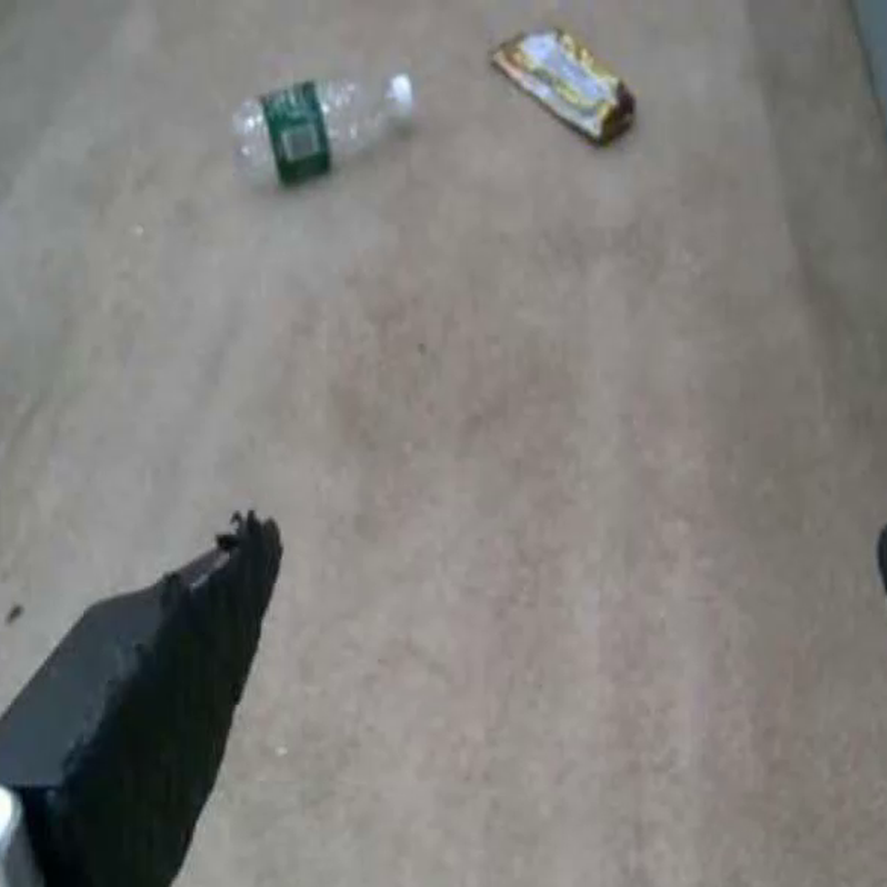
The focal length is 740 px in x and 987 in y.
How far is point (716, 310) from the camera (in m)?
0.59
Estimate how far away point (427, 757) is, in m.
0.43
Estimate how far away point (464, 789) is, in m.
0.42
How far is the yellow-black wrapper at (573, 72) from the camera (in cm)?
78.1
